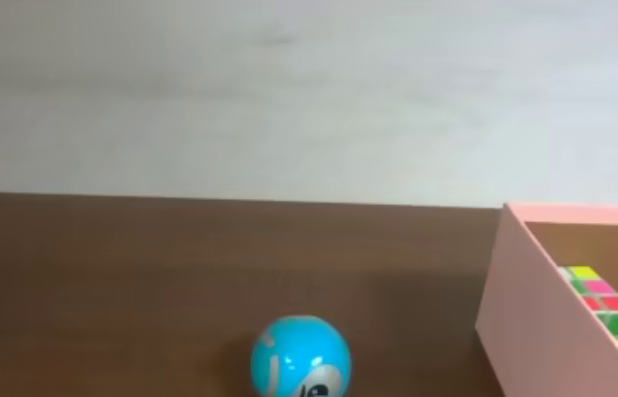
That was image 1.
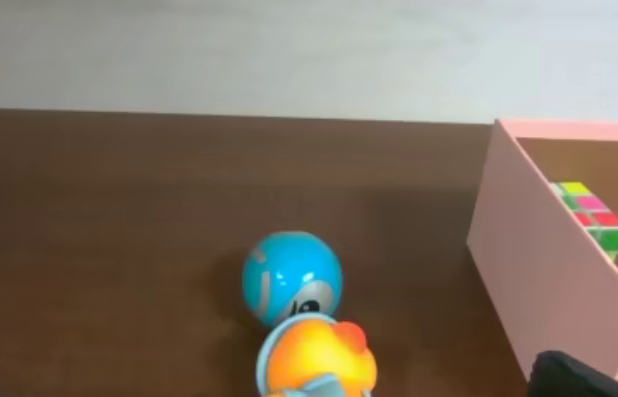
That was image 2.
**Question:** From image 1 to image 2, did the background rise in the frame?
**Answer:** yes

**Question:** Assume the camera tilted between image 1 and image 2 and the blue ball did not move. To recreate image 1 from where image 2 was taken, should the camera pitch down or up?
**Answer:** up

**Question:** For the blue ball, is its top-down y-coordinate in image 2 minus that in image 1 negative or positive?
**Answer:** negative

